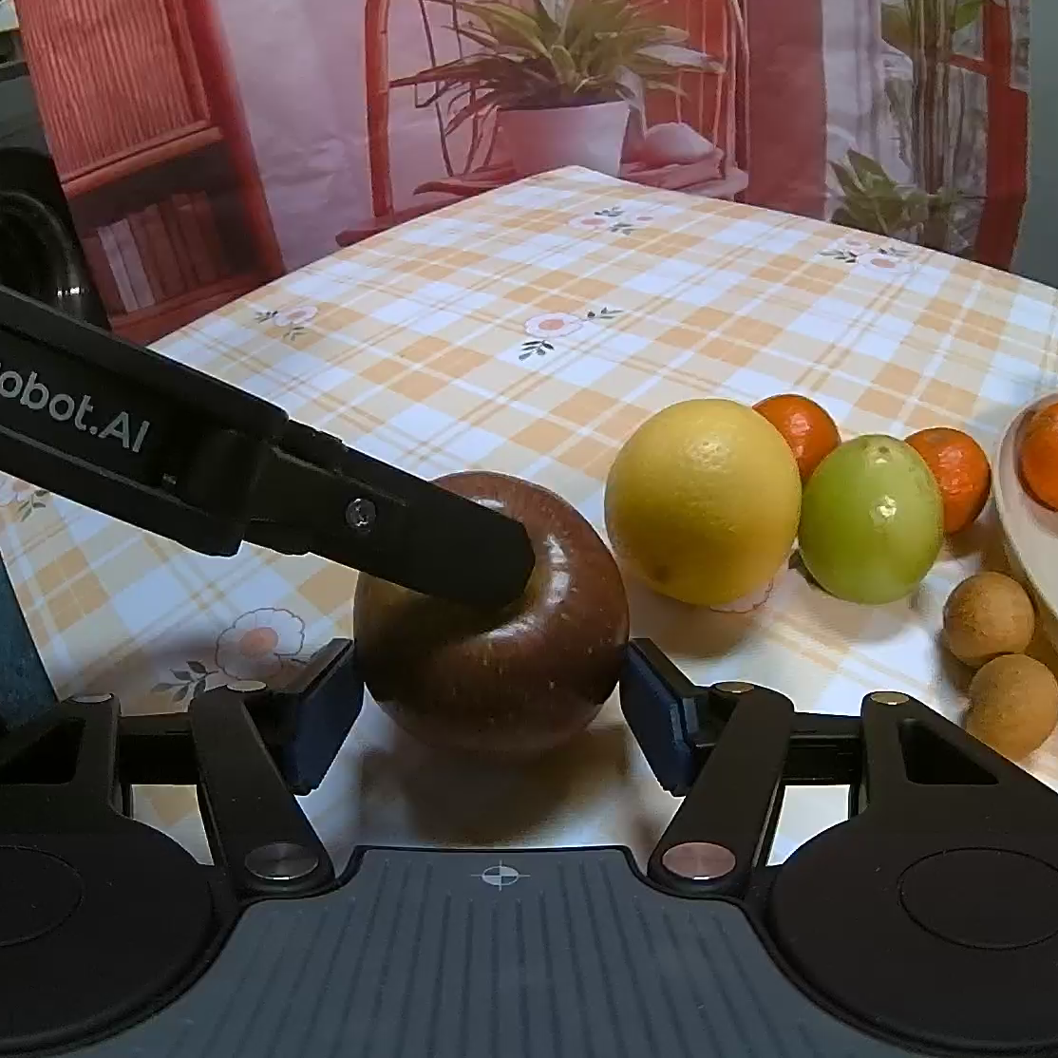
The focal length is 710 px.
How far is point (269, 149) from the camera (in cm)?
61.5
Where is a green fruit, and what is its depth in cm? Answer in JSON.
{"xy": [869, 519], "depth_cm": 17.0}
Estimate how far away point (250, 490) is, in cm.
8.2
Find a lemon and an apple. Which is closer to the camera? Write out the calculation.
Lemon: pixel (701, 498), depth ~ 17.5 cm
Apple: pixel (500, 683), depth ~ 11.9 cm
Compare the depths: 11.9 < 17.5
Closer: apple
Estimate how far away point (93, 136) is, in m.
0.553
